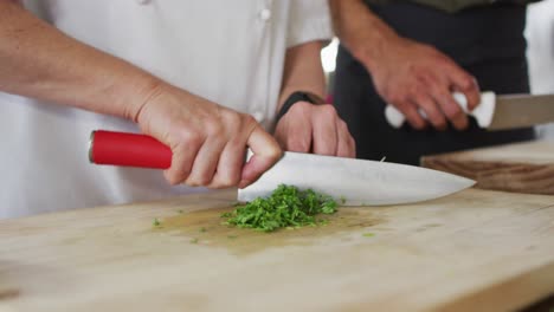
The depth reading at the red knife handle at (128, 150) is 80.4cm.
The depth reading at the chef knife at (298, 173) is 84.0cm.
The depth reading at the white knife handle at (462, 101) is 109.2cm.
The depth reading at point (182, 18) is 87.9cm.
